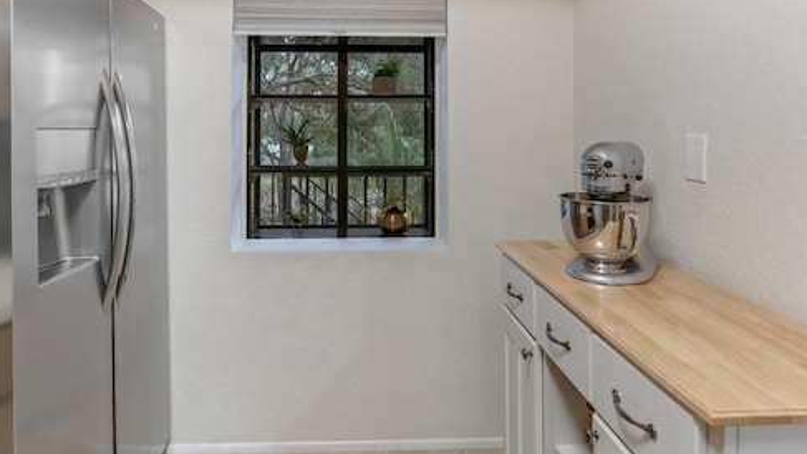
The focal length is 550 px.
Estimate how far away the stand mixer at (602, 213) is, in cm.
149.2
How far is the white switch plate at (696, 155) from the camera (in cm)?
154.3
